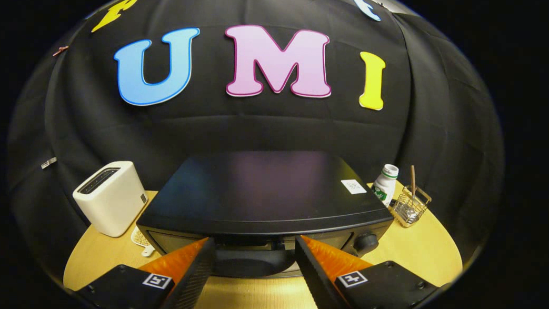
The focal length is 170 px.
Question: Distance, the round knob at (366, 241) to the black toaster oven at (263, 192)?
Answer: About 16.6 cm.

Question: What is the depth value of the black toaster oven at (263, 192)?
Answer: About 22.9 cm.

Question: What is the distance between the surface at (182, 259) and the white slot toaster at (111, 197), measured point to point?
Answer: About 38.8 cm.

Question: Which one's nearer, the white slot toaster at (111, 197) or the round knob at (366, 241)?
Answer: The round knob.

Question: camera to the surface at (149, 57) distance pls
Answer: About 39.3 cm.

